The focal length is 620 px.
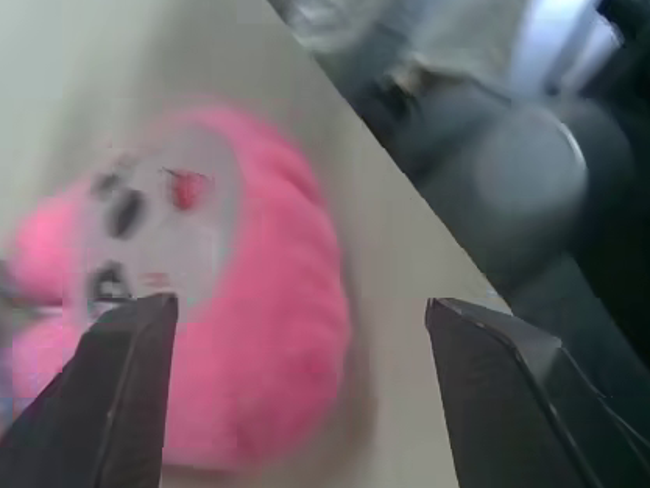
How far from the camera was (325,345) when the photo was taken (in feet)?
0.468

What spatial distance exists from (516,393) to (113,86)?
20.3 cm

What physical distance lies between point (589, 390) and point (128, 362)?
52mm

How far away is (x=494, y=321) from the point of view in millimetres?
84

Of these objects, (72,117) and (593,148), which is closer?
(72,117)

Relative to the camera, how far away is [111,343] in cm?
7.2

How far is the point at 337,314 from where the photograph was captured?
149mm

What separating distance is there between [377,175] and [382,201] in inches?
0.45

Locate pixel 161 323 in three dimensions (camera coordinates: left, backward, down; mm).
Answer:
(23, -85, 11)

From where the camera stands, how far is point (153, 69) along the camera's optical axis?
0.233 m

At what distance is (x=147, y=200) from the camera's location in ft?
0.518

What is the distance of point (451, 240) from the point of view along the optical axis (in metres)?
0.175

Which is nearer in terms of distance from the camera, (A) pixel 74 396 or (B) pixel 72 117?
(A) pixel 74 396

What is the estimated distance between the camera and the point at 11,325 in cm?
15.9

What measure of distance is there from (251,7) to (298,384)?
0.561 feet

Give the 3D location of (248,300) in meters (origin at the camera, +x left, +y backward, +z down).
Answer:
(0.017, -0.137, 0.013)

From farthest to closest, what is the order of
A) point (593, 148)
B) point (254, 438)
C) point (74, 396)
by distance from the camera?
1. point (593, 148)
2. point (254, 438)
3. point (74, 396)

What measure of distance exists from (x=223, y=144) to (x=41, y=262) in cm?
6.1

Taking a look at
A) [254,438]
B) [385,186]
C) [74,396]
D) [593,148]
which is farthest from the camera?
[593,148]

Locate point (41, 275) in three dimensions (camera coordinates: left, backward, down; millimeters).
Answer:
(79, -164, 9)

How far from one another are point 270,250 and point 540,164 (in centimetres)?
24.8

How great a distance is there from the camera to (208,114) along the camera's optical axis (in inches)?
6.64

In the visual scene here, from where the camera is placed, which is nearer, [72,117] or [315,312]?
[315,312]
